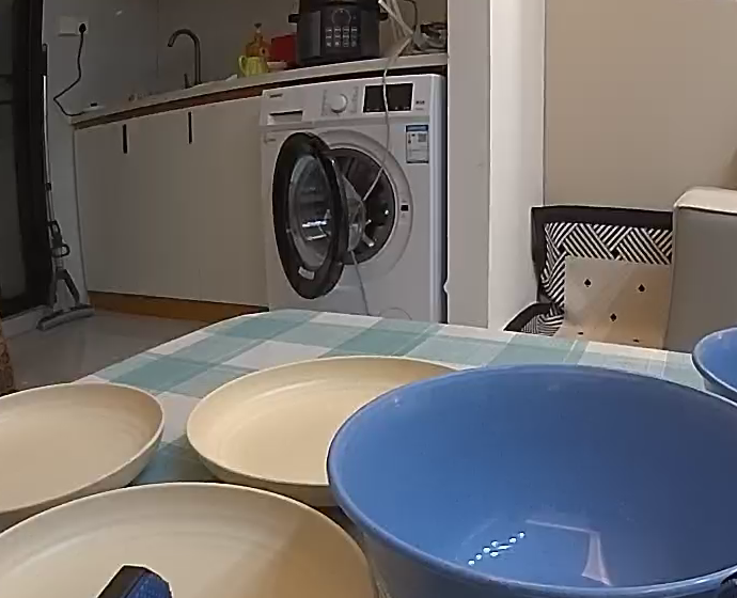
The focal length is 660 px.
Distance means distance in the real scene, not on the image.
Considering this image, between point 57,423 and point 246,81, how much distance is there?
1.877 m

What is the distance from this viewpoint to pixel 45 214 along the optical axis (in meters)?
2.602

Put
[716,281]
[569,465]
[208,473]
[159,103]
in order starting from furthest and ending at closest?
[159,103], [716,281], [208,473], [569,465]

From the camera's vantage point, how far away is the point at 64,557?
10.82 inches

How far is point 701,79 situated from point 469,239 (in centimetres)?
94.7

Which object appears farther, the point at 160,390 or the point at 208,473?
the point at 160,390

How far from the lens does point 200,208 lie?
2.389m

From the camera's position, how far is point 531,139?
6.663ft

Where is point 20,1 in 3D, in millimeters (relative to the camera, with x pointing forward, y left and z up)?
(2350, 1528, 1334)

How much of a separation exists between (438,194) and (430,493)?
63.11 inches

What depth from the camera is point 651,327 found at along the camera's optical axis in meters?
2.058

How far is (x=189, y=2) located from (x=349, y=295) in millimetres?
1839

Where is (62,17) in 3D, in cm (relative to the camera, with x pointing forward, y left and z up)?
(251.2, 138.2, 129.0)

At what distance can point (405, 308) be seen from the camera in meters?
1.901

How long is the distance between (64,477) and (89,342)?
215.7 centimetres

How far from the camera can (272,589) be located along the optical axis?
0.841 feet

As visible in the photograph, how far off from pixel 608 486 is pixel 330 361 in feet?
0.880

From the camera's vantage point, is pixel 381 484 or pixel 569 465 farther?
pixel 569 465

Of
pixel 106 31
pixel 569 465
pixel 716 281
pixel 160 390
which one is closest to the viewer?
pixel 569 465

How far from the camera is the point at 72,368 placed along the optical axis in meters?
2.063

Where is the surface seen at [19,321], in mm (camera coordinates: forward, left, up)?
(2541, 1509, -51)

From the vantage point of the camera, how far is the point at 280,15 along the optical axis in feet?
8.481

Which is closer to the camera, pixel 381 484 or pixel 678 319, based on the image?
pixel 381 484
